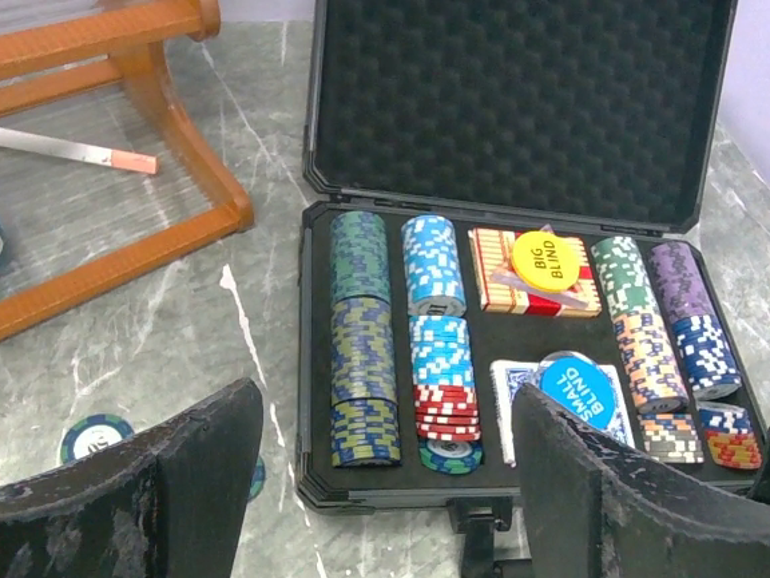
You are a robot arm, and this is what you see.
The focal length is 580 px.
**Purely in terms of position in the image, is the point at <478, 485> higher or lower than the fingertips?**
Lower.

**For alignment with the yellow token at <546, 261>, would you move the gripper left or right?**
Right.

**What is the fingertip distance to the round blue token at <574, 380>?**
Around 0.240 m.

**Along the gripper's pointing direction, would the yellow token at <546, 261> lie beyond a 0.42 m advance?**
Nope.

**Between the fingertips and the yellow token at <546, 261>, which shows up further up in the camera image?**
The yellow token at <546, 261>.

